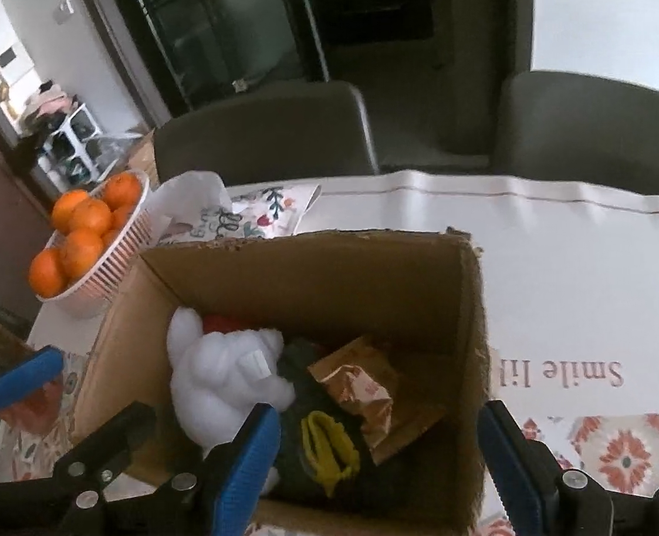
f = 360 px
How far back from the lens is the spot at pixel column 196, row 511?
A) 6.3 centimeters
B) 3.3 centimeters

A

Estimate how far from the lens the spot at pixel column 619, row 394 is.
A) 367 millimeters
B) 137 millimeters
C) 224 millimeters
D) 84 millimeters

C

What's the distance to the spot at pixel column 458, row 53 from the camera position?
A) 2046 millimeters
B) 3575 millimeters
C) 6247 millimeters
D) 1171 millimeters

D

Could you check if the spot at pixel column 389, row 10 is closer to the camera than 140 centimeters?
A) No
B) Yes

A

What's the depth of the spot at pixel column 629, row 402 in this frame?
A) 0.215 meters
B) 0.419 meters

A

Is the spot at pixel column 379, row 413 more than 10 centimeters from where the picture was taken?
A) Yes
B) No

A

